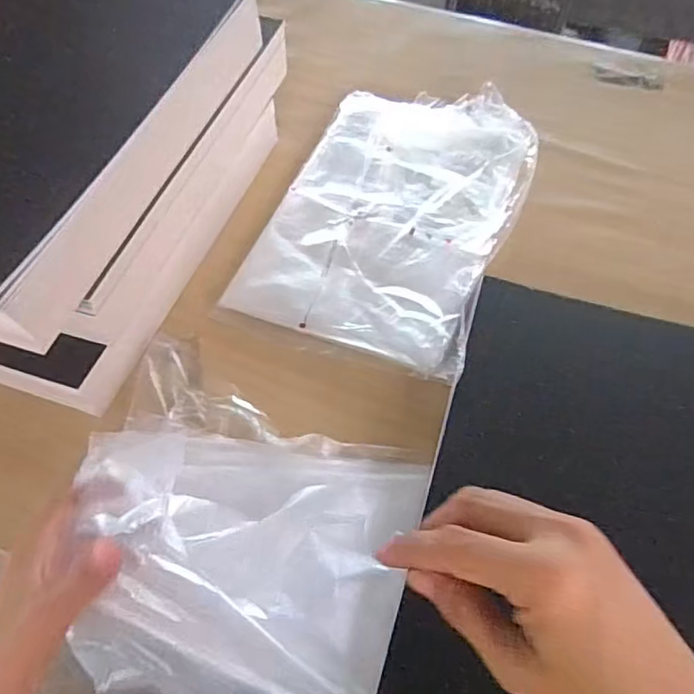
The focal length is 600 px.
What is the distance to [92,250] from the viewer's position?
0.426 metres

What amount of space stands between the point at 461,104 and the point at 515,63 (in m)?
0.173

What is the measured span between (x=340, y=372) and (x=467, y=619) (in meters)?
0.289

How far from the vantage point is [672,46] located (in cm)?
240.6

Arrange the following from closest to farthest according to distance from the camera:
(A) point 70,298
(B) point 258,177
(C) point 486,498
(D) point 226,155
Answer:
(C) point 486,498
(A) point 70,298
(D) point 226,155
(B) point 258,177

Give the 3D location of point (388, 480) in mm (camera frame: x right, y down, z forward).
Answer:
(33, 105, 472)

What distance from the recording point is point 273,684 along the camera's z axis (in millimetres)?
380

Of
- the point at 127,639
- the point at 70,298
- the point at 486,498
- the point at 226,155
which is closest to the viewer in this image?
the point at 486,498

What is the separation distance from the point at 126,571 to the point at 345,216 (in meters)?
0.390

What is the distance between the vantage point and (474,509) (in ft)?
0.863

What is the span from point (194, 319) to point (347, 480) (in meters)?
0.212

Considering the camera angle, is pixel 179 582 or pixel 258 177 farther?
pixel 258 177

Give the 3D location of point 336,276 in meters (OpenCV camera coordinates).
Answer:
(-0.010, -0.067, 0.578)

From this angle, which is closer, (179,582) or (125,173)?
(179,582)

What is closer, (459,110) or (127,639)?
(127,639)

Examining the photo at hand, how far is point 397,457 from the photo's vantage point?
48.3 cm

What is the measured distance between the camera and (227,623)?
14.81 inches

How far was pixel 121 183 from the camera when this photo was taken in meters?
0.435

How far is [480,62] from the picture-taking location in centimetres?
80.6

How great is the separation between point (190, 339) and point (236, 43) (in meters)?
0.271

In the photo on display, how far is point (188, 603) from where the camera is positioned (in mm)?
372

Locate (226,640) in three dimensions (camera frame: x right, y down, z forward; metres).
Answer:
(-0.075, 0.183, 0.376)

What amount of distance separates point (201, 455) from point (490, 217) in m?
0.366
